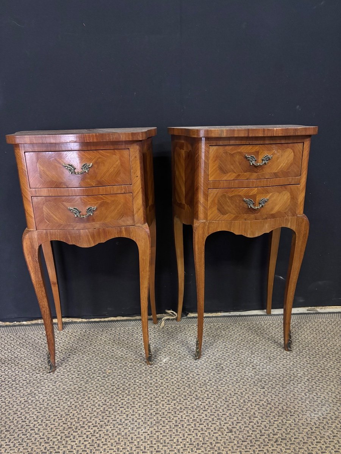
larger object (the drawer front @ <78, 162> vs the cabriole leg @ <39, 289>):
The cabriole leg.
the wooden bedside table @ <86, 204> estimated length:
0.7 m.
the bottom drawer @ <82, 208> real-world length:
0.3 m.
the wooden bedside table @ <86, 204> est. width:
0.4 m.
